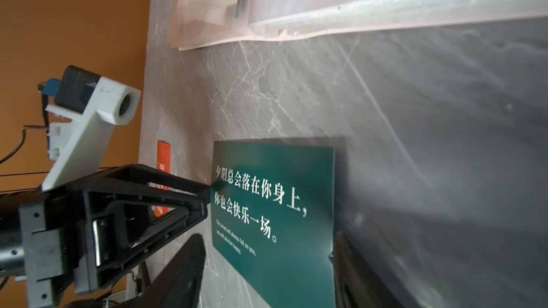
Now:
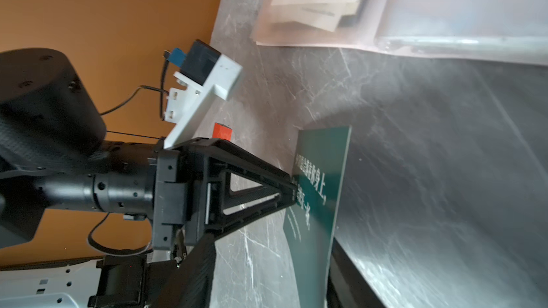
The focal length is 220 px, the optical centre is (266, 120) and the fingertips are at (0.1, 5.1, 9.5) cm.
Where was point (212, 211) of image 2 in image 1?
[106, 250]
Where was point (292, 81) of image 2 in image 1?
[209, 84]
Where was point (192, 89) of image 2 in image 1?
[74, 120]
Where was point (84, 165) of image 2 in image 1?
out of view
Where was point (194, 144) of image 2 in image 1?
[85, 178]
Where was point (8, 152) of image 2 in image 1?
out of view
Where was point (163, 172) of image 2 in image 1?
[28, 222]
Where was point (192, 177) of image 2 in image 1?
[75, 217]
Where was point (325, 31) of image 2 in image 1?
[218, 26]
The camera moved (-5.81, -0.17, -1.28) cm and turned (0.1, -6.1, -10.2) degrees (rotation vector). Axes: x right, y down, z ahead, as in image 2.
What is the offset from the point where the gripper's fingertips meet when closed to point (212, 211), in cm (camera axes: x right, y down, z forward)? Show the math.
Same point in image 1: (106, 250)
Lens distortion: small
Without the rotation = (106, 250) rotated by (-0.1, 6.1, 10.2) degrees = (121, 215)
Disparity in x = 121 - 212 = -91 px
Pixels from centre = 121 - 266 = -145 px
Depth = (focal length * move right - pixels from centre * move ahead) / disparity = (220 * (-5.81) - (-145) * (-1.28)) / (-91) = (-1278.2 - 185.6) / (-91) = -1463.8 / (-91) = 16.1 cm
Right of the camera: about -4.0 cm
Down from the camera: about 6.3 cm
From the fingertips = (right, down, depth) - fingertips = (-4.0, 6.3, 16.1) - (0.1, 5.1, 9.5) = (-4.1, 1.2, 6.6) cm
Between the fingers? no
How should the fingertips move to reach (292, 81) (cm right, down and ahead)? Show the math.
Same point in image 1: (209, 84)
Lens distortion: small
Without the rotation = (209, 84) rotated by (-0.1, 6.1, 10.2) degrees = (240, 78)
Disparity in x = 240 - 292 = -52 px
Pixels from centre = 240 - 266 = -26 px
Depth = (focal length * move right - pixels from centre * move ahead) / disparity = (220 * (-5.81) - (-26) * (-1.28)) / (-52) = (-1278.2 - 33.28) / (-52) = -1311.48 / (-52) = 25.2 cm
Right of the camera: about 3.0 cm
Down from the camera: about -4.2 cm
From the fingertips = (right, down, depth) - fingertips = (3.0, -4.2, 25.2) - (0.1, 5.1, 9.5) = (2.9, -9.3, 15.7) cm
Between the fingers? no
